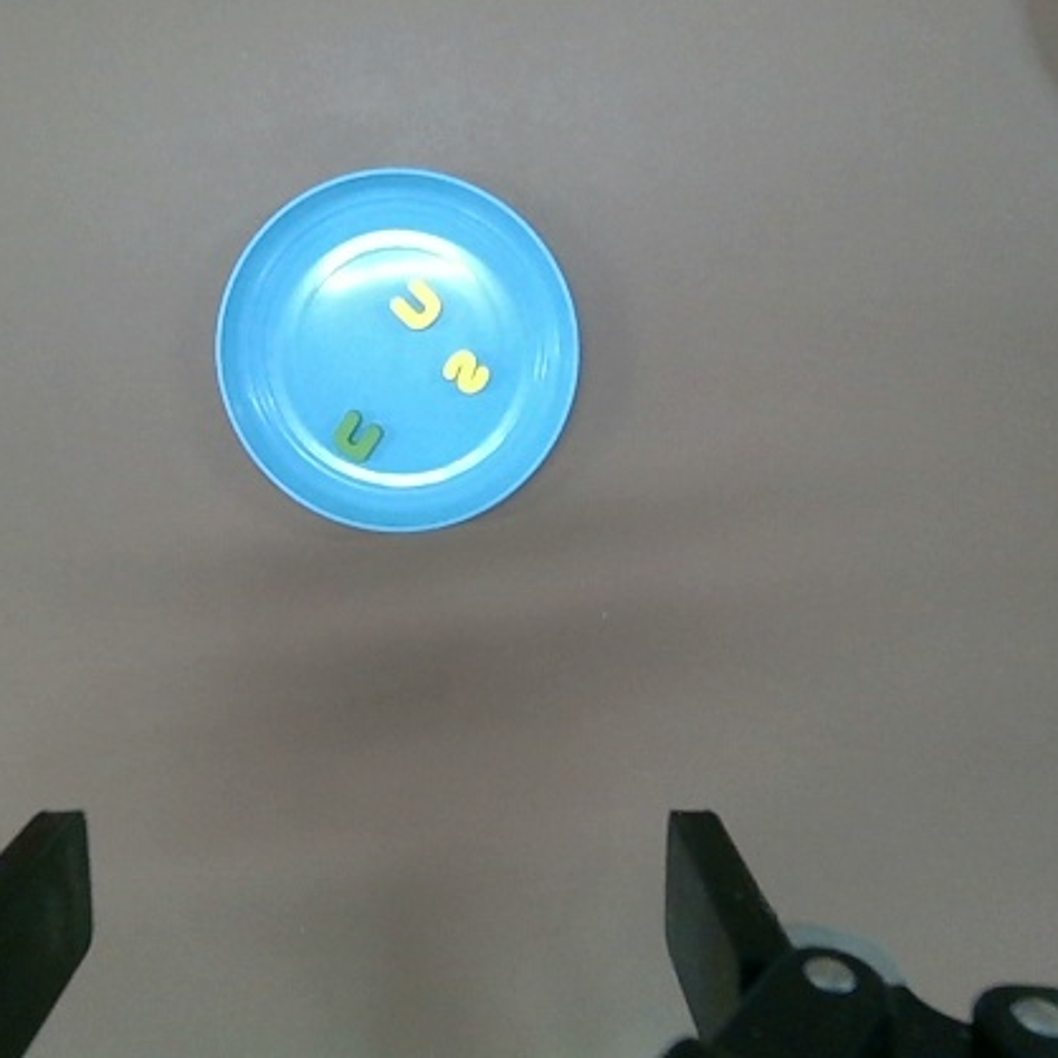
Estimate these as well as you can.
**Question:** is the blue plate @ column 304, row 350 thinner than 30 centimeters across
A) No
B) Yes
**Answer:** B

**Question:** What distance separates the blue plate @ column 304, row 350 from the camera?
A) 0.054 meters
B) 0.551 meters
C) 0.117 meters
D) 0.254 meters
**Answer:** B

